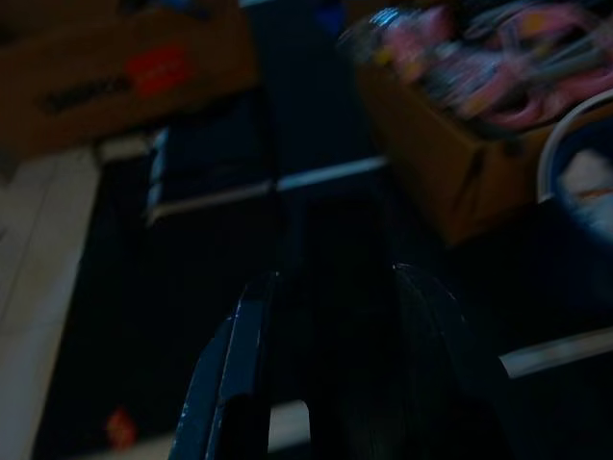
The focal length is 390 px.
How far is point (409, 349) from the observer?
7.9 cm

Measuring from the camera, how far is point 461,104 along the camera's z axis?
722 mm

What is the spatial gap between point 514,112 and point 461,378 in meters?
0.778

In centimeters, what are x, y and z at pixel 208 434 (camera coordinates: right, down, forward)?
(-1.5, 3.1, 6.1)

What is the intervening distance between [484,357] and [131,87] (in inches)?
29.50

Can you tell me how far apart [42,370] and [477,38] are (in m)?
1.226

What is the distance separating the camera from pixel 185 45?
66.1cm

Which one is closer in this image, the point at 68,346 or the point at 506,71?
the point at 506,71

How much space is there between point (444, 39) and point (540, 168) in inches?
16.45

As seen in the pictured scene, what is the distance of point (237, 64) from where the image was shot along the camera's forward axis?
724 millimetres

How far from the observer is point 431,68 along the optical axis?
805 mm

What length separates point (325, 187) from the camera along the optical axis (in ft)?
3.695

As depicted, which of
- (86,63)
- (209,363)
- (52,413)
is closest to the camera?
(209,363)

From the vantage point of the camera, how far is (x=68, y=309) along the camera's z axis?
39.74 inches

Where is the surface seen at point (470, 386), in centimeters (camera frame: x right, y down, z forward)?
(2.7, 2.6, 6.6)

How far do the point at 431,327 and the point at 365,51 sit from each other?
0.912 meters

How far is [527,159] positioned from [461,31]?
39.3 cm

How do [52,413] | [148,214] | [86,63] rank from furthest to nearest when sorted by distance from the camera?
1. [148,214]
2. [52,413]
3. [86,63]

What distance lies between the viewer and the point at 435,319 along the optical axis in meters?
0.078

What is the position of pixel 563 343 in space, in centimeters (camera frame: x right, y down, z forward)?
(49.3, 21.7, 76.4)

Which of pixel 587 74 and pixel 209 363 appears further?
pixel 587 74

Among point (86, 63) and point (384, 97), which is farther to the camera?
point (384, 97)

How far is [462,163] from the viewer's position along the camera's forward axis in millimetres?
706
